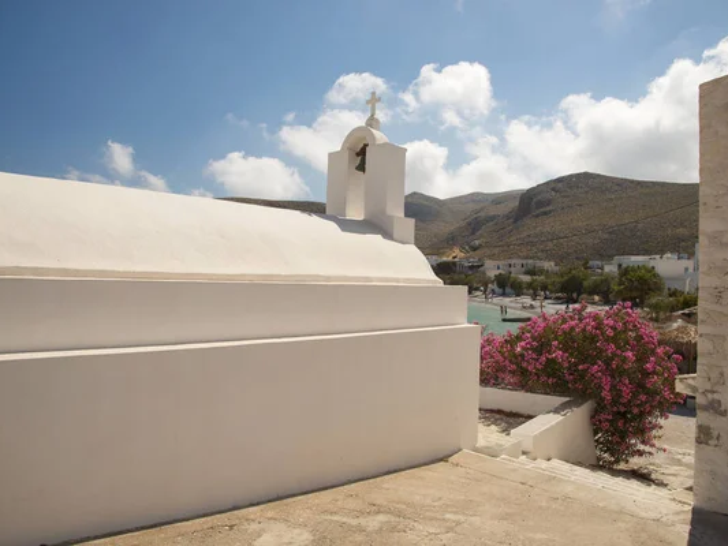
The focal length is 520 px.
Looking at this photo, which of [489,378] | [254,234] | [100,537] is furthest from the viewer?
[489,378]

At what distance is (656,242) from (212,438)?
172ft

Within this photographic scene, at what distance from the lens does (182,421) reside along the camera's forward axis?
3761mm

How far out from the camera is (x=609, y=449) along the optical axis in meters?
8.51

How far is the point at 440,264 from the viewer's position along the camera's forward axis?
61.3 m

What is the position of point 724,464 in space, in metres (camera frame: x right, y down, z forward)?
(3.17, 1.68, 4.55)

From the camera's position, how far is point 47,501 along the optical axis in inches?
126

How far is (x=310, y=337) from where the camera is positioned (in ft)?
15.4

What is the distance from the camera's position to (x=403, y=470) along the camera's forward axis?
5444mm

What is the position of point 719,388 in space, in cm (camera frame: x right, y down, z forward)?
(315, 102, 460)

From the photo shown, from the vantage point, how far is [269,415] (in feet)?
14.0

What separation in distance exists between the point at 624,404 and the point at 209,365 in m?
7.09

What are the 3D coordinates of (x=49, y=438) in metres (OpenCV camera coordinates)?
(-1.97, 1.04, 3.22)

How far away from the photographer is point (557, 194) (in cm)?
6836

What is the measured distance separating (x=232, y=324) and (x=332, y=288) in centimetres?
112

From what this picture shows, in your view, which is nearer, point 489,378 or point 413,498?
point 413,498

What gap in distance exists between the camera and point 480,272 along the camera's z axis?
62.2 meters

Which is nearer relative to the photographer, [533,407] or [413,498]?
[413,498]

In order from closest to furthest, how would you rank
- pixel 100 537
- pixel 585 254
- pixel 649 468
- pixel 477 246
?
pixel 100 537
pixel 649 468
pixel 585 254
pixel 477 246

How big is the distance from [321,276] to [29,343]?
257 centimetres

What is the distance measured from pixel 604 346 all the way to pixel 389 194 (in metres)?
4.57

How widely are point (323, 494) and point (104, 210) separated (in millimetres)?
3043

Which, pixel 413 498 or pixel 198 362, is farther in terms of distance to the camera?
pixel 413 498
